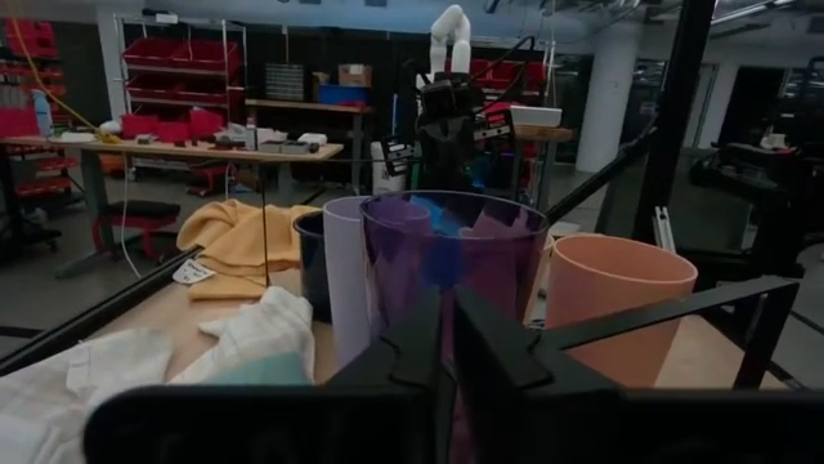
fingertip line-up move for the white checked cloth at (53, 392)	Left 306mm; down 180mm.
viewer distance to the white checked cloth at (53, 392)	338mm.
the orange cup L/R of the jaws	Right.
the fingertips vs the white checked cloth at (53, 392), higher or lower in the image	Higher.
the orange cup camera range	279mm.
